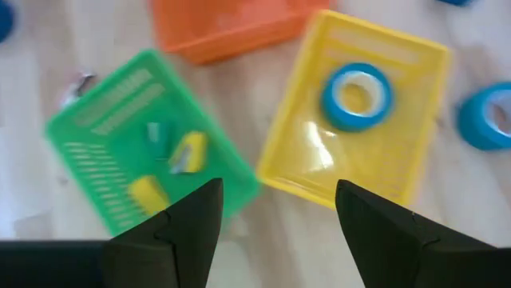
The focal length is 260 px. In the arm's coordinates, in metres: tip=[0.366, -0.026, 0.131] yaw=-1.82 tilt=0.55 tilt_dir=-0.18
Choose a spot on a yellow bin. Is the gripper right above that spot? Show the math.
Yellow bin: pixel (314, 155)
Going straight down, the gripper lands at: (273, 192)
Gap right in the picture ≈ 0.041 m
Gap up in the picture ≈ 0.035 m
Picture right, in the arm's axes = (cos(yaw), sin(yaw)) = (cos(-1.82), sin(-1.82)) = (-0.247, -0.969)
Picture up, in the arm's axes = (-sin(yaw), cos(yaw)) = (0.969, -0.247)
Move = gap right · picture right + gap up · picture up = 0.041 · (-0.247, -0.969) + 0.035 · (0.969, -0.247) = (0.024, -0.048) m
Target = tip + move = (0.366, -0.026) + (0.024, -0.048) = (0.390, -0.074) m
Distance to move = √(0.024² + (-0.048)²) = 0.054 m
Lined up (within 0.02 m)? 0.054 ≥ 0.02, so no
